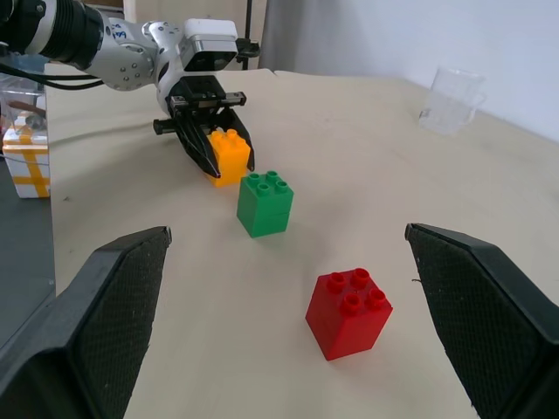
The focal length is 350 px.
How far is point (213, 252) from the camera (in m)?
0.25
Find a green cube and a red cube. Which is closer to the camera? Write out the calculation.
Green cube: pixel (265, 194), depth ~ 25.1 cm
Red cube: pixel (348, 313), depth ~ 17.3 cm
Depths: 17.3 < 25.1
Closer to the camera: red cube
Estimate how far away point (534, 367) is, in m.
0.06
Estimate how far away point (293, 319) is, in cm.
21.0
